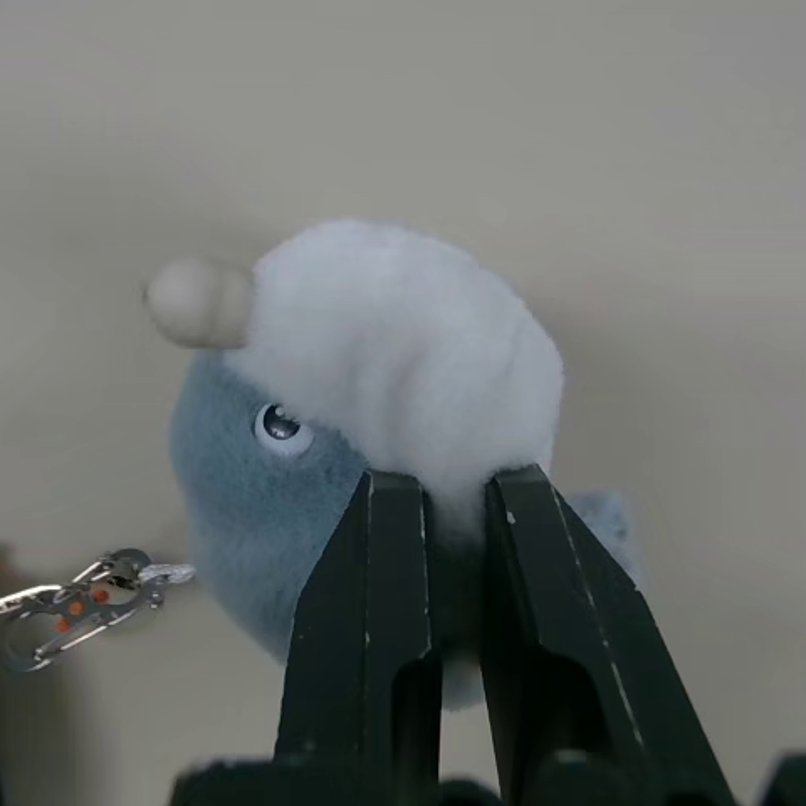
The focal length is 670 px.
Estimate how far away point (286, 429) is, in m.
0.102
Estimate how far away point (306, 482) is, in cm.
10.0
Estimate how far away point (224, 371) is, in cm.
10.4
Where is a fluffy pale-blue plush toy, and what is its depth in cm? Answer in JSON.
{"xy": [365, 348], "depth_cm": 8.7}
